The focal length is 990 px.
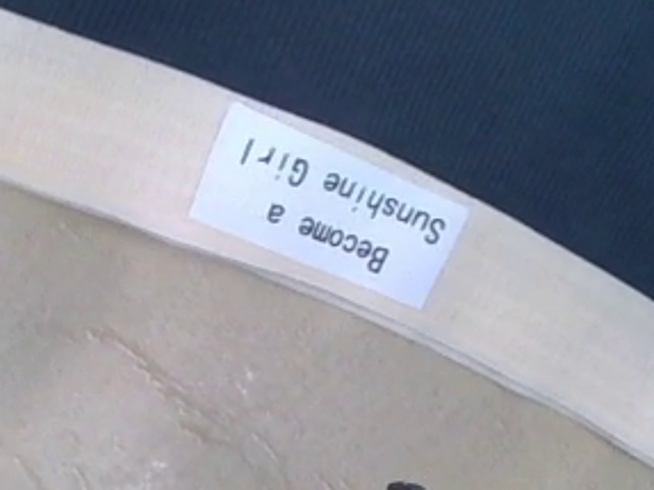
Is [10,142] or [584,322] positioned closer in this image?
[10,142]

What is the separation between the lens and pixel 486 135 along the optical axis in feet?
0.80

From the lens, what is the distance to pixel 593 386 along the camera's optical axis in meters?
0.27

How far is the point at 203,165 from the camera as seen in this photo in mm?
229

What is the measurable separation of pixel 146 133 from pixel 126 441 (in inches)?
3.01

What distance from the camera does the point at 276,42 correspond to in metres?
0.23

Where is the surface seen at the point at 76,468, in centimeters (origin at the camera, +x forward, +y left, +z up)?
(23.8, 6.3, -5.6)

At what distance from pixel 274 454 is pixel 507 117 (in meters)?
0.10

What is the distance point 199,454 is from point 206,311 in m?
0.04

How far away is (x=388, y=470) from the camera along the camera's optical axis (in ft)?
0.85

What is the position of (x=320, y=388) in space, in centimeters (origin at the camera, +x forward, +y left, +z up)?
(25.0, 0.2, -3.7)

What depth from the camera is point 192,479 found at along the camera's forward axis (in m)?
0.25

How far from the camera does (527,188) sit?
0.814ft

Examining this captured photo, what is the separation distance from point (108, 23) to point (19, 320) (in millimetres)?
71

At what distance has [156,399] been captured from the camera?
240 mm

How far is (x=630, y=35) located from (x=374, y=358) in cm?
9.8

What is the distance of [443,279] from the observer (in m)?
0.25

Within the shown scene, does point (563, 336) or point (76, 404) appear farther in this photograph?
point (563, 336)

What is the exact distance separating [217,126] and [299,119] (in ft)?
0.06

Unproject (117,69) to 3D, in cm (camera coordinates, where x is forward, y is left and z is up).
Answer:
(22.0, 4.7, 3.9)

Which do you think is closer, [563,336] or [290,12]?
[290,12]
